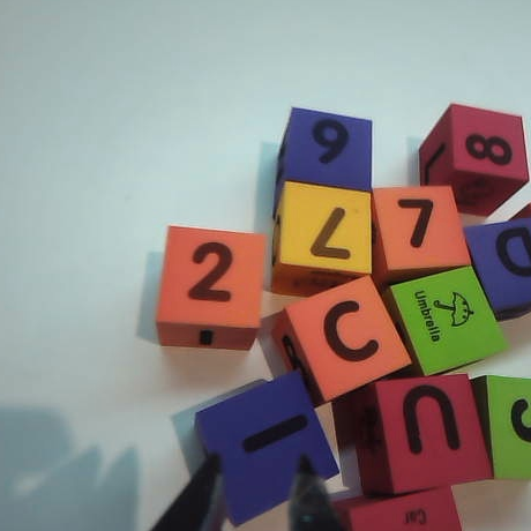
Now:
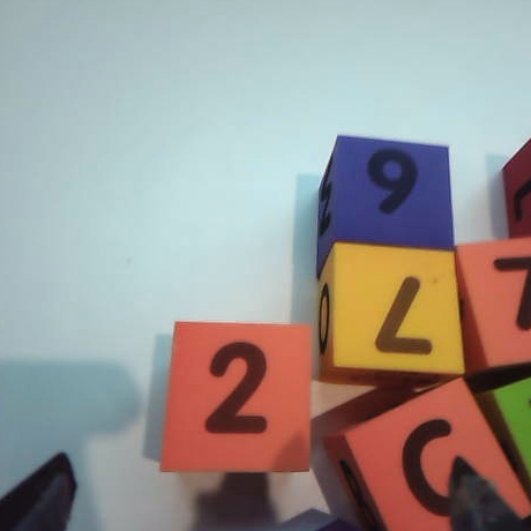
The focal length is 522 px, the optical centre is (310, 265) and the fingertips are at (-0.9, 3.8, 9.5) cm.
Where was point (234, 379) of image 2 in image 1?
[209, 266]
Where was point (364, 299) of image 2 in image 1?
[304, 220]
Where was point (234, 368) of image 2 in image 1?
[210, 259]
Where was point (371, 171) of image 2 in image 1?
[314, 134]
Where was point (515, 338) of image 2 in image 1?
[408, 252]
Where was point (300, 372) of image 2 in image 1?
[256, 266]
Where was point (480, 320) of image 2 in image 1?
[385, 238]
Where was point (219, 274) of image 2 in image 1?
[199, 210]
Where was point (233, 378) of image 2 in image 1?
[208, 265]
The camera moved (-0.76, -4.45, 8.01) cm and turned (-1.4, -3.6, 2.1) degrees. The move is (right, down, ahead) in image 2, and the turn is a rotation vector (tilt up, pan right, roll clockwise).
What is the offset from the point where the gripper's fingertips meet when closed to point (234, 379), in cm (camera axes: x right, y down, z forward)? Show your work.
Same point in image 1: (209, 266)
Lens distortion: small
With the camera's turn undone = (209, 266) rotated by (1.4, 3.6, -2.1) degrees = (243, 256)
Parallax in y = 256 - 379 = -123 px
Pixels from centre = 256 - 265 = -9 px
Depth = (focal length * move down - pixels from centre * move ahead) / parallax = (522 * (-4.45) - (-9) * 8.01) / (-123) = (-2322.9 - (-72.09)) / (-123) = -2250.81 / (-123) = 18.3 cm
Right of the camera = (x - centre x) * depth / focal length = (234 - 310) * 18.3 / 522 = -2.7 cm
Down from the camera = (y - centre y) * depth / focal length = (379 - 265) * 18.3 / 522 = 4.0 cm
Offset = (right, down, depth) - fingertips = (-2.7, 4.0, 18.3) - (-0.9, 3.8, 9.5) = (-1.8, 0.2, 8.8) cm
If I closed now, would that point be between the fingertips? no
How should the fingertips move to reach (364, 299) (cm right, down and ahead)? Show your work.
Same point in image 1: (304, 220)
Lens distortion: small
With the camera's turn undone = (304, 220) rotated by (1.4, 3.6, -2.1) degrees = (335, 207)
Parallax in y = 207 - 299 = -92 px
Pixels from centre = 207 - 265 = -58 px
Depth = (focal length * move down - pixels from centre * move ahead) / parallax = (522 * (-4.45) - (-58) * 8.01) / (-92) = (-2322.9 - (-464.58)) / (-92) = -1858.32 / (-92) = 20.2 cm
Right of the camera = (x - centre x) * depth / focal length = (364 - 310) * 20.2 / 522 = 2.1 cm
Down from the camera = (y - centre y) * depth / focal length = (299 - 265) * 20.2 / 522 = 1.3 cm
Offset = (right, down, depth) - fingertips = (2.1, 1.3, 20.2) - (-0.9, 3.8, 9.5) = (3.0, -2.5, 10.7) cm
If I closed now, would that point be between the fingertips? no
